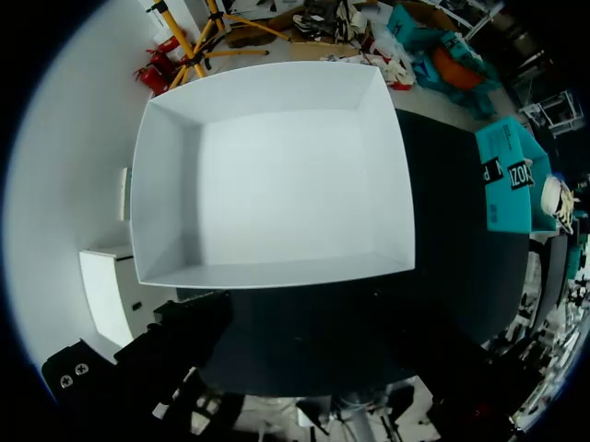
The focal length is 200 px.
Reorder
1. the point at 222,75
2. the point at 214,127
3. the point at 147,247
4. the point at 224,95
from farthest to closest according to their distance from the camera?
1. the point at 214,127
2. the point at 224,95
3. the point at 147,247
4. the point at 222,75

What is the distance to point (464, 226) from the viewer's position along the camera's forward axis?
34.7 centimetres

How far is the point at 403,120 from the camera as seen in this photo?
34.3 cm

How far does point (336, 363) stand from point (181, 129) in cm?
61.0

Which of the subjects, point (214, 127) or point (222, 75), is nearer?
point (222, 75)

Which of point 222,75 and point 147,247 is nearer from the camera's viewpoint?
point 222,75

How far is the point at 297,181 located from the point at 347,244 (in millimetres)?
144

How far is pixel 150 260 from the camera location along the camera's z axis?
0.24 metres

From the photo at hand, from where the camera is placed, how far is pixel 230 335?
0.35 meters

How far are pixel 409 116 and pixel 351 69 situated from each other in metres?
0.22

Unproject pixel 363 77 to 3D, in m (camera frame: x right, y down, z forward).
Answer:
(0.100, -0.235, 0.230)

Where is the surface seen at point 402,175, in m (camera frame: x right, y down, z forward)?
(0.127, -0.063, 0.214)

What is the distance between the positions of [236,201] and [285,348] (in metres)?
0.31

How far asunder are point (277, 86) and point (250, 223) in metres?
0.24

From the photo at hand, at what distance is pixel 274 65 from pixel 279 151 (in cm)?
16.3

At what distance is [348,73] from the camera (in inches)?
8.73

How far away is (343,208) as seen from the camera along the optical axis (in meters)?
0.34

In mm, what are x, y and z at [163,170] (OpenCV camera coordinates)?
(-246, -100, 278)

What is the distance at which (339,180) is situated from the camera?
34.3 centimetres

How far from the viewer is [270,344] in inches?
13.68

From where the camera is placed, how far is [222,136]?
0.34 metres

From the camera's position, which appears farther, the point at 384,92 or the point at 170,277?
the point at 170,277

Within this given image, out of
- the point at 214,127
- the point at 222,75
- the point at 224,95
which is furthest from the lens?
the point at 214,127
